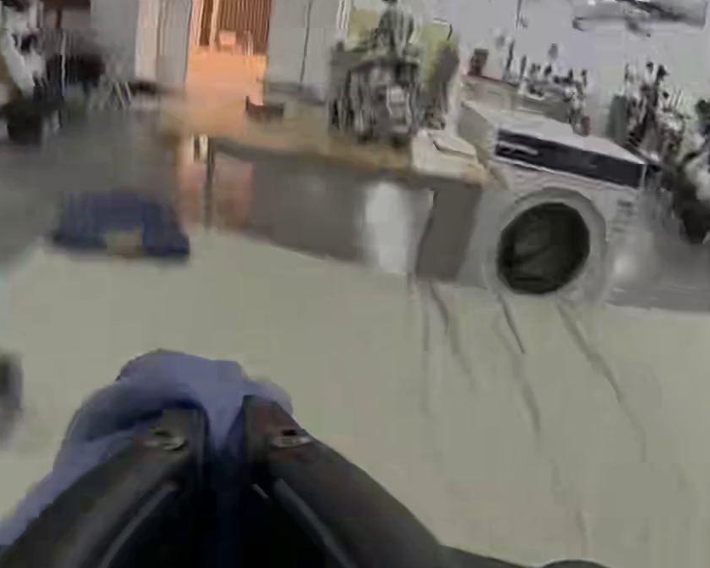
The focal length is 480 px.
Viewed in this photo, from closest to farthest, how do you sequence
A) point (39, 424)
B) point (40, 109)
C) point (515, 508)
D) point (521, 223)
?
point (39, 424) → point (515, 508) → point (521, 223) → point (40, 109)

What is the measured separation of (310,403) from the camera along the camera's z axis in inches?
27.82

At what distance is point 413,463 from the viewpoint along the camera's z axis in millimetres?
651

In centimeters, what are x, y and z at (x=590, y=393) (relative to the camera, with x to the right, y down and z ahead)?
(45.4, 21.7, 86.8)

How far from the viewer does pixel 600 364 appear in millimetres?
959

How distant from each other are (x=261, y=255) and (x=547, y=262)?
1066 mm

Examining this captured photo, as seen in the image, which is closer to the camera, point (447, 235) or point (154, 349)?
point (154, 349)

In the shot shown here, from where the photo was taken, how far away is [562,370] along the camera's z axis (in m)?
0.92

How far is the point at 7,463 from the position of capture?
443 mm

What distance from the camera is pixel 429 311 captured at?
103.7cm

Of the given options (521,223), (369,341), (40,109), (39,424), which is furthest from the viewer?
(40,109)

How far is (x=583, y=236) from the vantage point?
1596mm

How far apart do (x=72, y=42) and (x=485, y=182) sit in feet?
16.29

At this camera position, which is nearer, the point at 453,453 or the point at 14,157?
the point at 453,453

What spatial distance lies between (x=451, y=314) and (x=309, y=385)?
0.42 metres

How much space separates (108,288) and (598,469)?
2.907ft

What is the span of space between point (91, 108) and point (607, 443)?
5.46m

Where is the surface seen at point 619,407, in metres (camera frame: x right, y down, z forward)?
(0.506, 0.245, 0.839)

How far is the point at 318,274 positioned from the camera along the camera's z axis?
107.2 cm

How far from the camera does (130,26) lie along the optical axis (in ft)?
15.93

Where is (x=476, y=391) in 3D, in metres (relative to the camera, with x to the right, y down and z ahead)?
(0.211, 0.185, 0.819)

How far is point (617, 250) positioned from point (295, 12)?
213.09 inches

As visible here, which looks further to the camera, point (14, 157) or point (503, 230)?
point (14, 157)
